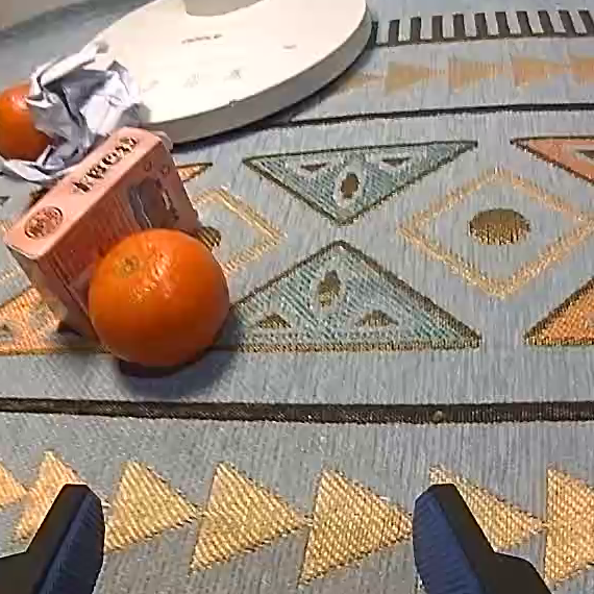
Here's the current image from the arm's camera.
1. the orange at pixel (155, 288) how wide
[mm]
38
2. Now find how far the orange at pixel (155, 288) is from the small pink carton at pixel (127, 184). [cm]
4.2
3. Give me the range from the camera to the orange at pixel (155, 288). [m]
0.166
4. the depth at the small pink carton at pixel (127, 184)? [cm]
18.8
